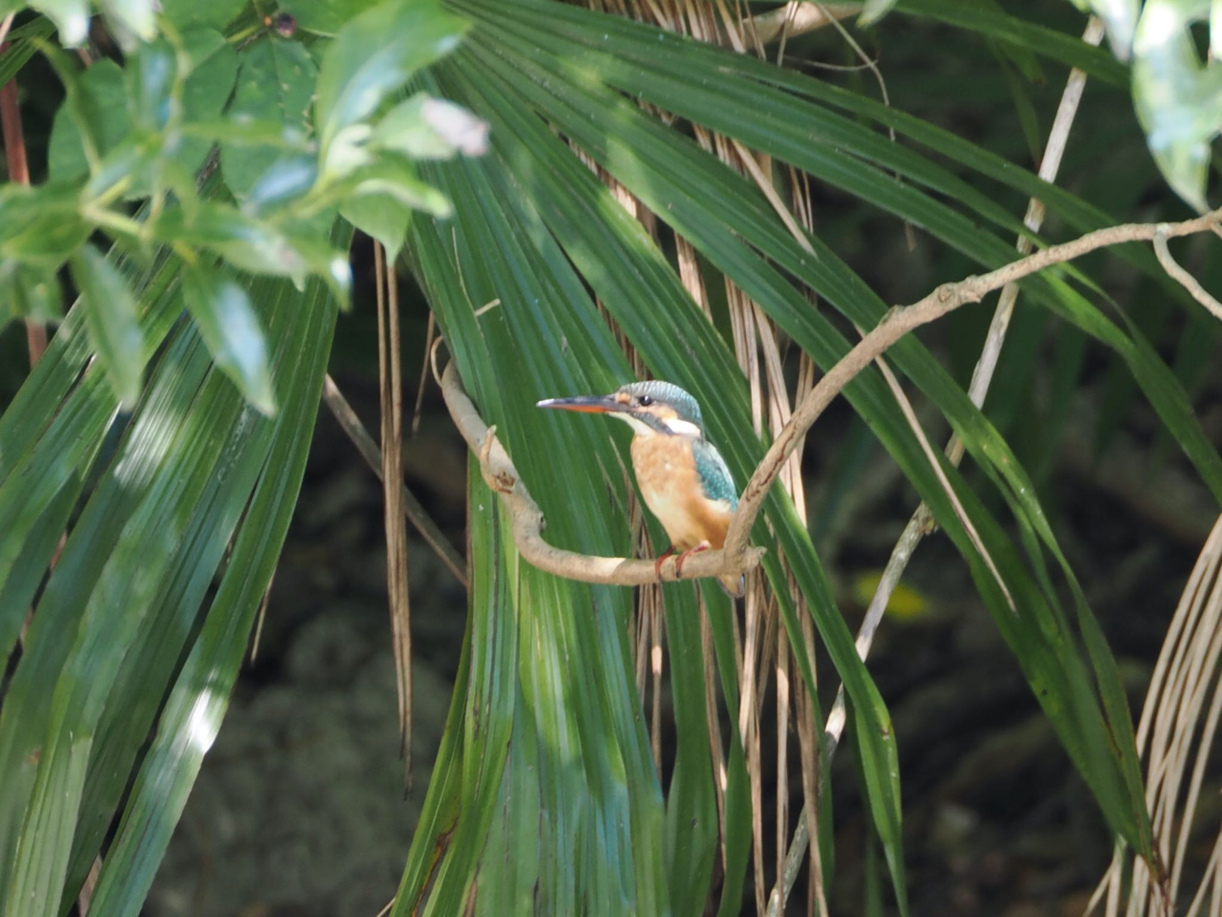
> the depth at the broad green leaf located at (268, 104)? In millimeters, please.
Approximately 705mm.
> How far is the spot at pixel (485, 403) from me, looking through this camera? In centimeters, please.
Approximately 95.3cm.
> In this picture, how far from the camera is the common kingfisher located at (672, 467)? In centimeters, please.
Approximately 99.7cm.
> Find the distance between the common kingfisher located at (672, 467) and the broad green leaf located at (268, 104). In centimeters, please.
Approximately 35.9cm.
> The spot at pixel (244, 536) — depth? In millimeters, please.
Approximately 921mm.
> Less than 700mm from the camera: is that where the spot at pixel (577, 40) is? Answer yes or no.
No.
